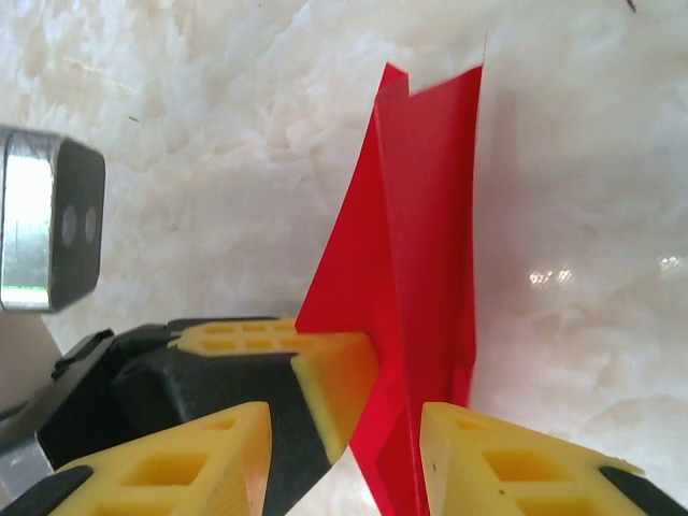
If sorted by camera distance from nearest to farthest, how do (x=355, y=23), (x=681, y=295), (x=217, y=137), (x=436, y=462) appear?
(x=436, y=462)
(x=681, y=295)
(x=355, y=23)
(x=217, y=137)

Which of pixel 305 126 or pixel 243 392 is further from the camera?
pixel 305 126

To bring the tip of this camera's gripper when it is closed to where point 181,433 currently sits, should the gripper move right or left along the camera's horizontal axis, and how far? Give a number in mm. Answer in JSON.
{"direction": "left", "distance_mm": 30}

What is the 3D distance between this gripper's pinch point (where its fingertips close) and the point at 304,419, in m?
0.02

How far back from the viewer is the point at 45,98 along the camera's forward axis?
29.8 centimetres

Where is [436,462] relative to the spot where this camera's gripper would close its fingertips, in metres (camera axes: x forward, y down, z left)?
(-0.014, 0.002, -0.017)

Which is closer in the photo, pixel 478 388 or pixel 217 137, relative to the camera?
pixel 478 388

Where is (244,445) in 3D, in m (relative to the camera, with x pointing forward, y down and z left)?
(0.073, 0.032, 0.017)

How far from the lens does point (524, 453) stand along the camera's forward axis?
7.0 cm

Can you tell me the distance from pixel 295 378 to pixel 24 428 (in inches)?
2.33

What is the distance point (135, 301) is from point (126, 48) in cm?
15.2

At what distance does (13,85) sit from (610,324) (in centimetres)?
41.6

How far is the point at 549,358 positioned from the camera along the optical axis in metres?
0.14

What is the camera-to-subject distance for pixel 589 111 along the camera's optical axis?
0.14 m

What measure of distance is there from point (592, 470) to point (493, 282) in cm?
9.4

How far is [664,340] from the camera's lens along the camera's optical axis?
0.13 metres

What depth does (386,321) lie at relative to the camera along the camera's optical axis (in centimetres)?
13.5

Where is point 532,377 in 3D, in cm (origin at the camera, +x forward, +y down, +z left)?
(14.6, 4.0, -6.6)

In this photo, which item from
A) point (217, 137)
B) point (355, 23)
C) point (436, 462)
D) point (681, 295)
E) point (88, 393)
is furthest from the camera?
point (217, 137)

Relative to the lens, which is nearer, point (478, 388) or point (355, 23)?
point (478, 388)

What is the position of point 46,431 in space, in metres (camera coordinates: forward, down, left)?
(0.087, 0.035, 0.062)

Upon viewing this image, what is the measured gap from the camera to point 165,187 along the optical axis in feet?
0.78

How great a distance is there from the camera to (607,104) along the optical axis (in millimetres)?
133

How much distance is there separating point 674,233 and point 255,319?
0.456 ft

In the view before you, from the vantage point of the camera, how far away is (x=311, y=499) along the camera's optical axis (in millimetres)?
195

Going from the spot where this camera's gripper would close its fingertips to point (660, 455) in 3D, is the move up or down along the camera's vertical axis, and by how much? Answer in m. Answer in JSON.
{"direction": "down", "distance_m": 0.024}

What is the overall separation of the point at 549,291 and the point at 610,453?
5.5 cm
